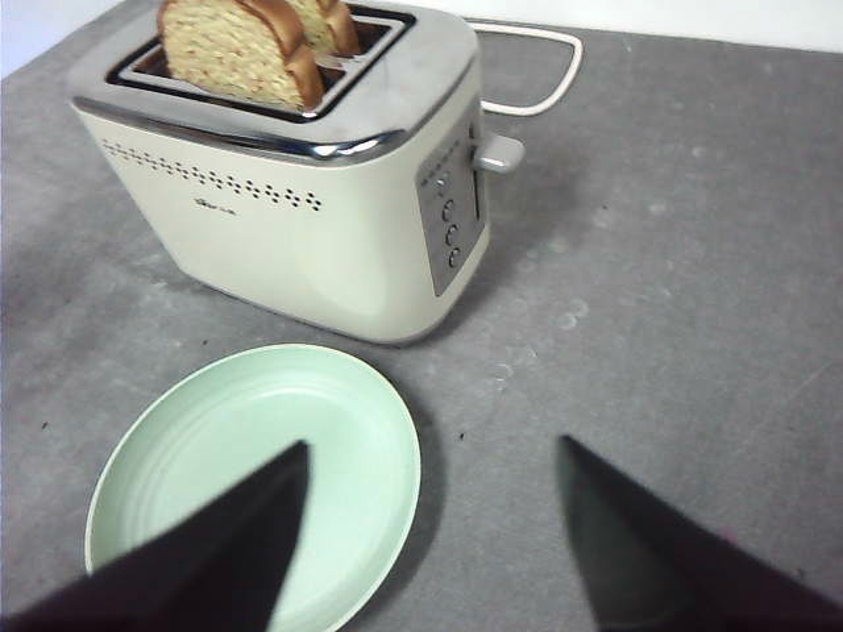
Would a straight-line move of 14 cm from the gripper's fingertips be too short to reach the toaster seen at (337, 216)? Write 1 for yes and 0 for no.
Answer:
1
What vertical direction in the picture is the bread seen at (241, 49) from the toaster seen at (337, 216), up or down?
Answer:
up
Moving forward 54 cm, would the gripper's fingertips stop short of the plate seen at (258, 400)? Write 1 for yes and 0 for no.
Answer:
0
